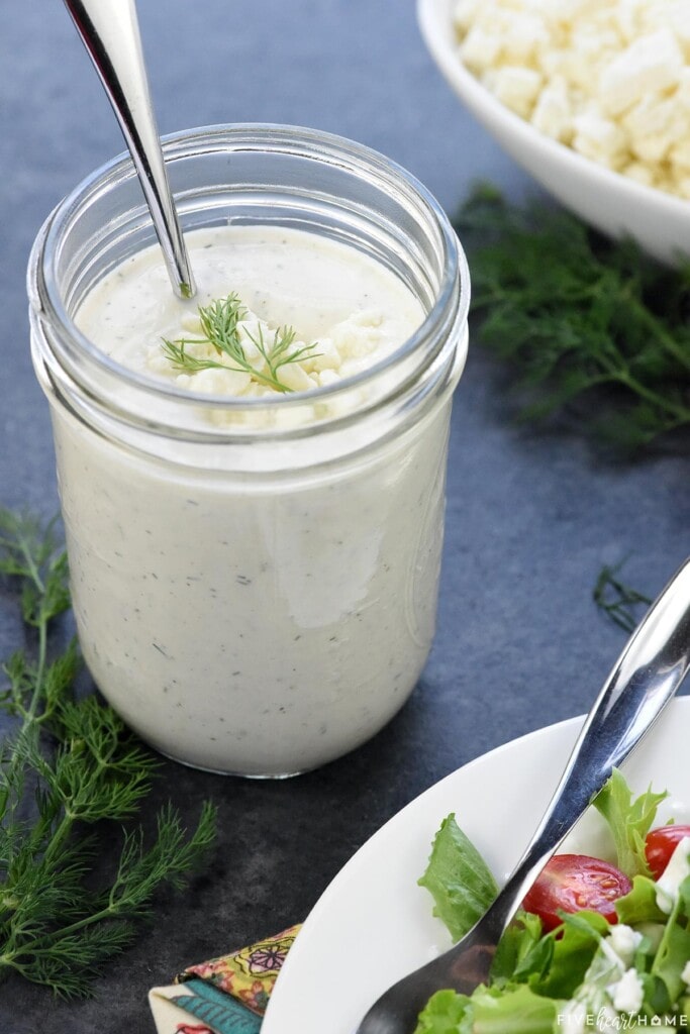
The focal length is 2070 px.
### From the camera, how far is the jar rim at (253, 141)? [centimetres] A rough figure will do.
The camera is 43 centimetres from the jar rim at (253, 141).

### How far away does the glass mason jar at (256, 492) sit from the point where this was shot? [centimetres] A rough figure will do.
I'd say 39 centimetres.

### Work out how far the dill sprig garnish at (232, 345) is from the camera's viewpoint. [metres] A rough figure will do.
Maybe 0.40 metres.

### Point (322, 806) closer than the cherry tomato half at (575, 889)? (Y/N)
N

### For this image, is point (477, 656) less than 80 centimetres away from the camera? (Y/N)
Y

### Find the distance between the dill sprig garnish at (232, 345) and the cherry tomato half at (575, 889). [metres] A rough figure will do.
I'd say 0.12 metres.

